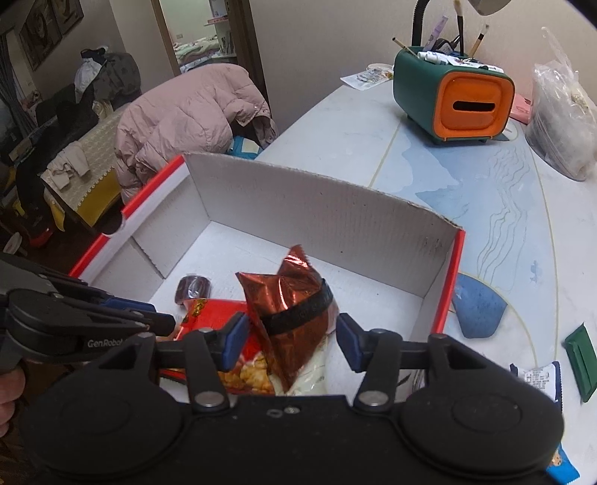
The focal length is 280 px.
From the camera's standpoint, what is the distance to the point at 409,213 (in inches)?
7.43

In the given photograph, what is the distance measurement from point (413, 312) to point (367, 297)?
0.160ft

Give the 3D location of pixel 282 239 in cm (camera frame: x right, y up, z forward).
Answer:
(-1.2, 1.6, 29.9)

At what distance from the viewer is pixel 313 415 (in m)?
0.052

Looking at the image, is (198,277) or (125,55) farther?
(125,55)

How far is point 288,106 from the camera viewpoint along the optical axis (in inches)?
41.91

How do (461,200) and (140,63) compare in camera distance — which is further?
(140,63)

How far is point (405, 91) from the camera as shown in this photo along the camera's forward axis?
15.03 inches

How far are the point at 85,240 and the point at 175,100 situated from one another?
45.41 inches

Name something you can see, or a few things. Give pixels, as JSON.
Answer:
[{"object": "green packet", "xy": [579, 362]}, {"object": "clear plastic bag", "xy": [563, 123]}, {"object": "shiny red-brown foil bag", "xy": [291, 299]}, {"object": "white-blue packet", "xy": [541, 380]}]

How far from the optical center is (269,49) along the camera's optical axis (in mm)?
870

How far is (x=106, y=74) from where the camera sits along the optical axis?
1.103 m

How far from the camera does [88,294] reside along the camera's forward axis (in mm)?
163

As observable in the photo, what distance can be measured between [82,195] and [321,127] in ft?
4.718

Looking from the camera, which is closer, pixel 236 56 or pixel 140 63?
pixel 140 63

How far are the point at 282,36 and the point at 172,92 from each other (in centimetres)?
45.6

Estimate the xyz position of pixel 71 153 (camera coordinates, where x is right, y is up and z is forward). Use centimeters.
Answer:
(-116.5, 52.8, 103.8)

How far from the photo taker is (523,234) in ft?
0.901
